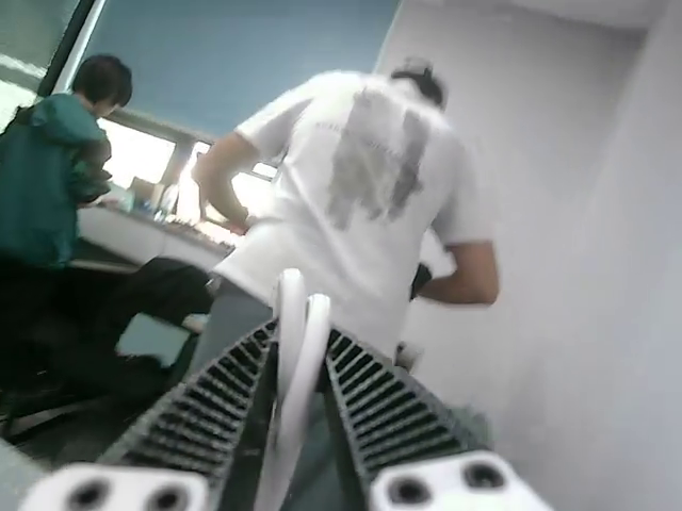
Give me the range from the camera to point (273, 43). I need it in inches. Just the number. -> 90.5
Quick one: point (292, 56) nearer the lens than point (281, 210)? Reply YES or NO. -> NO
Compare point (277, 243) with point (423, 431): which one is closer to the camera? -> point (423, 431)
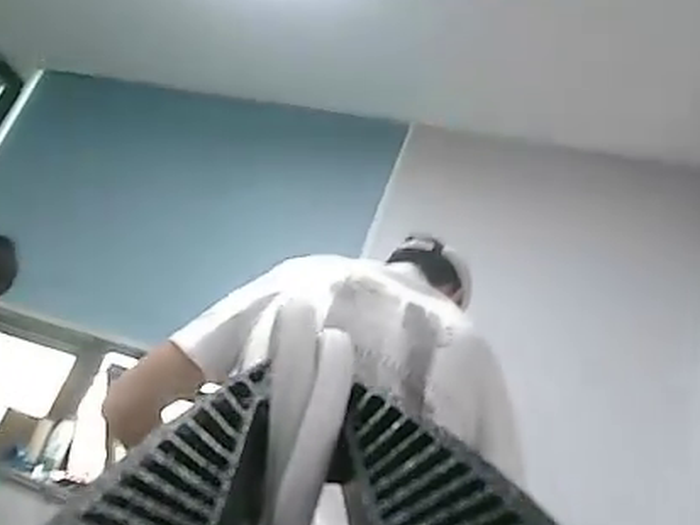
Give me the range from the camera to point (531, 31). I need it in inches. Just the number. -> 76.9
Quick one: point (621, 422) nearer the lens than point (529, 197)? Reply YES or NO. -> YES
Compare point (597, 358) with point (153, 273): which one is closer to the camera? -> point (597, 358)
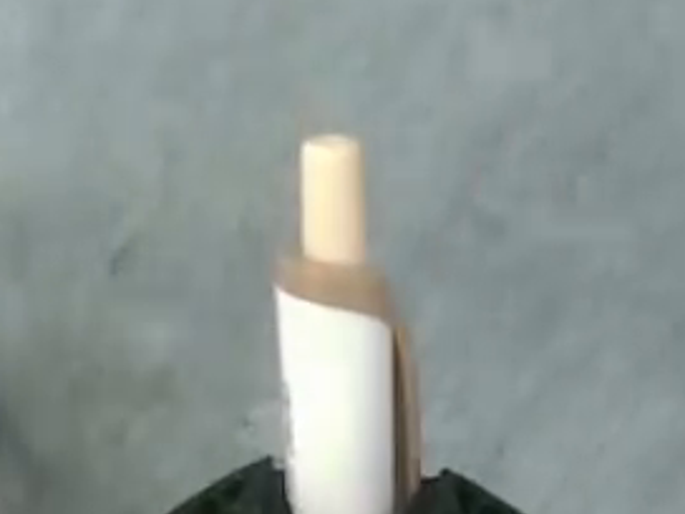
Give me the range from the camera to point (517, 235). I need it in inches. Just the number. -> 8.3
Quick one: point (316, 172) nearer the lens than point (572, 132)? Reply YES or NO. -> YES
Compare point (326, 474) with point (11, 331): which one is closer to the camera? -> point (326, 474)
